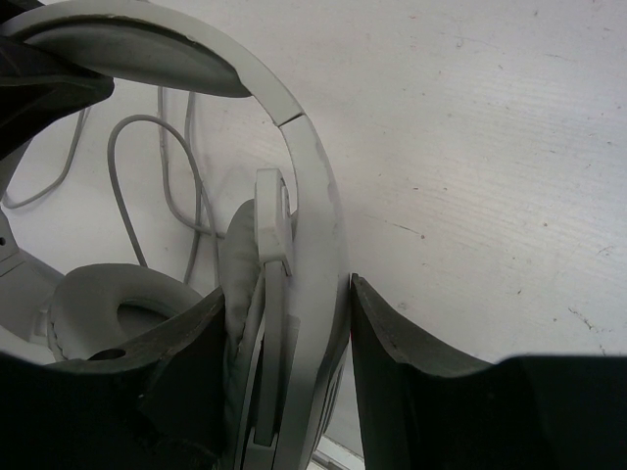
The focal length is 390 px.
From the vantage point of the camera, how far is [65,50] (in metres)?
0.136

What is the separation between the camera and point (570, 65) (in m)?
0.233

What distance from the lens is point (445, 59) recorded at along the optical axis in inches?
10.25

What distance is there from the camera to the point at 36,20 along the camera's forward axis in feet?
0.422

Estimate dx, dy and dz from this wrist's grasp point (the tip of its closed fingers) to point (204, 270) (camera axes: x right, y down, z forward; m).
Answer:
(-0.084, 0.008, 0.168)

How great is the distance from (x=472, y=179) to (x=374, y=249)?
79 mm

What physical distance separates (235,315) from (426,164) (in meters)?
0.201

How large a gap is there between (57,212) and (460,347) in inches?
15.52

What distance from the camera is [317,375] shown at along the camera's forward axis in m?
0.113

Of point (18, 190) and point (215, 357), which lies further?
point (18, 190)

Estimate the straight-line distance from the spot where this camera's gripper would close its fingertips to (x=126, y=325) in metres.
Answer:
0.086

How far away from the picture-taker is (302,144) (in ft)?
0.396

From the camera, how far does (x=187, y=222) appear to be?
0.325 metres

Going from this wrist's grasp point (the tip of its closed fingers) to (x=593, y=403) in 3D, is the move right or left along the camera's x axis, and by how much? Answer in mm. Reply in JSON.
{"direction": "right", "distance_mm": 29}

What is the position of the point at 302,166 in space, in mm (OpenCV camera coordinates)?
(-4, -23, 119)

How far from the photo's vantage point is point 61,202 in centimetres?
38.5

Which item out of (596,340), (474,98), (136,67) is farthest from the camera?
(474,98)

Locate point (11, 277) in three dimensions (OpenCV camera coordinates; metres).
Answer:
(-0.144, 0.018, 0.180)

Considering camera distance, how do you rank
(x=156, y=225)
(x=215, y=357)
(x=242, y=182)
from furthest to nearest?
1. (x=156, y=225)
2. (x=242, y=182)
3. (x=215, y=357)

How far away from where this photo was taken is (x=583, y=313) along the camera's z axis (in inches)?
8.75

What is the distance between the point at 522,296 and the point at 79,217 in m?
0.389

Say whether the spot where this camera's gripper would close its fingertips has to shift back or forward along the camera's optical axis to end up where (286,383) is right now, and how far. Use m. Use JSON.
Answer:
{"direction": "back", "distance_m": 0.038}

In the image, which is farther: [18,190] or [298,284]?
[18,190]

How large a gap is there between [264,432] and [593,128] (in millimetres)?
249

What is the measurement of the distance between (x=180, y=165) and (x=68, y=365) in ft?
1.066

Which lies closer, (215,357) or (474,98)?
(215,357)

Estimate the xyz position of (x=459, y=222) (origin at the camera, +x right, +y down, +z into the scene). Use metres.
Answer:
(0.095, -0.012, 0.250)
